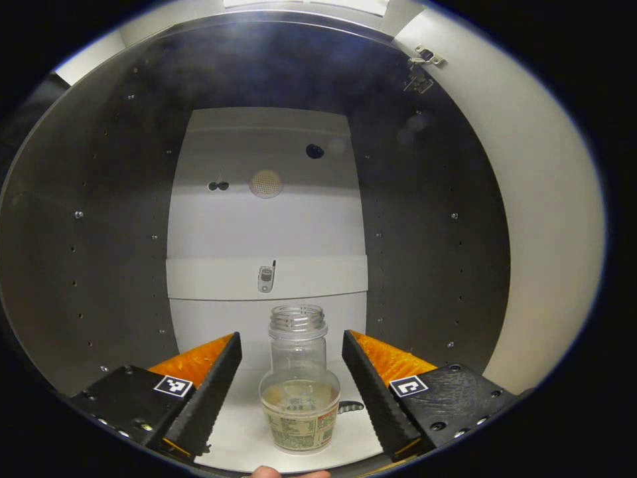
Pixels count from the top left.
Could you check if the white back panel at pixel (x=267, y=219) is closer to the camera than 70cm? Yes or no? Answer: Yes
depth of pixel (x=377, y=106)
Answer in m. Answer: 0.280m
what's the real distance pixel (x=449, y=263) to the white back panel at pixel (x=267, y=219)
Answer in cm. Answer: 26.2cm
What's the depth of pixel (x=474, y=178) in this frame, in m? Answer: 0.147m
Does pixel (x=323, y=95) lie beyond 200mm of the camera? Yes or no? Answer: Yes
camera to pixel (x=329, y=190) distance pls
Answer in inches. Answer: 14.2in
